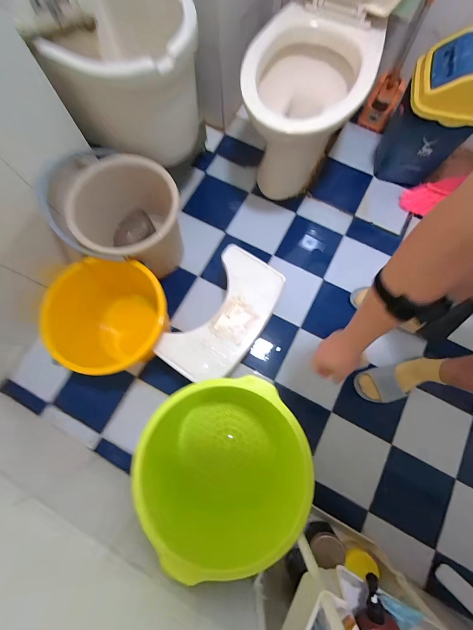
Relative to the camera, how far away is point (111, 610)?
1.430 feet

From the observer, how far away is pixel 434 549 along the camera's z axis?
2.452 ft

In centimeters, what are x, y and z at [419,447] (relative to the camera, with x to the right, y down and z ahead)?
(73.4, 53.3, 106.2)

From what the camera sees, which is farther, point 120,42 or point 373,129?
point 373,129

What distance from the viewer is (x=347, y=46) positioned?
0.82 metres

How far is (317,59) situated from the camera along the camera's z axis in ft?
2.87

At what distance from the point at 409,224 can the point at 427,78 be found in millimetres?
437

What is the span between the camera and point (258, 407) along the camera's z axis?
0.86m

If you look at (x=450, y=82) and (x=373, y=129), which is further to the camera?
(x=373, y=129)

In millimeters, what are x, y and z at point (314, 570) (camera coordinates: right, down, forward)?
(138, 452, 469)

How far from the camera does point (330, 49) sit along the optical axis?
0.83 meters

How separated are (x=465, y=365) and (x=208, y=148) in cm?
112.4

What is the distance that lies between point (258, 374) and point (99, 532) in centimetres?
54.5

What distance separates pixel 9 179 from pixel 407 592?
4.203ft

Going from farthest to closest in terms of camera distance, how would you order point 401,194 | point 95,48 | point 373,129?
1. point 373,129
2. point 401,194
3. point 95,48

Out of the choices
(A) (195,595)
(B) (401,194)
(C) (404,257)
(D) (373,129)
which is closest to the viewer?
(C) (404,257)

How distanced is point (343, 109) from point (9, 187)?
832mm

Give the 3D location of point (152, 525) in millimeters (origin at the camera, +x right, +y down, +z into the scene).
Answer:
(-185, 465, 585)

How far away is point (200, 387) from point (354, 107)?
807mm

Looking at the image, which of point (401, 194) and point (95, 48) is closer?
point (95, 48)

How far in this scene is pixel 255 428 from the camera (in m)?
0.83

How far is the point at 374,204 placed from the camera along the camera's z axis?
106.5 cm

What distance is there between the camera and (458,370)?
0.64m
